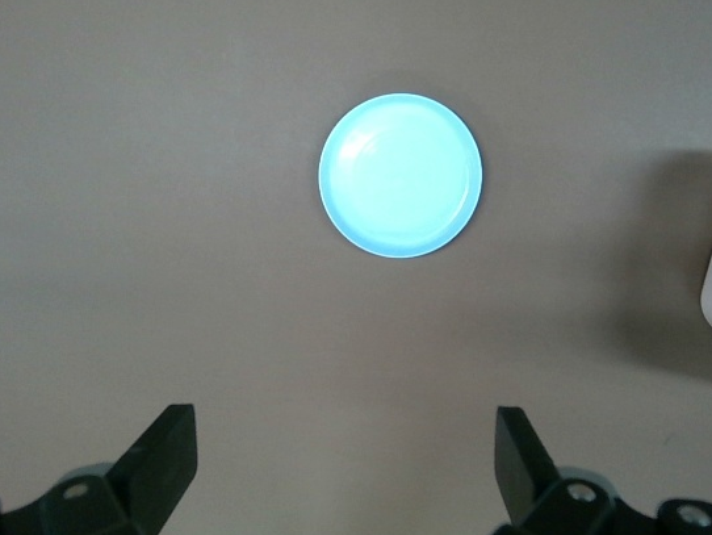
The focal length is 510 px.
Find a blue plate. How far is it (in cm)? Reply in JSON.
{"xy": [401, 161], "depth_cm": 58.8}
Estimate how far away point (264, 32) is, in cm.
59.0
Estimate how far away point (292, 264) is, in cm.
62.0
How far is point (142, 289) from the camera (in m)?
0.641
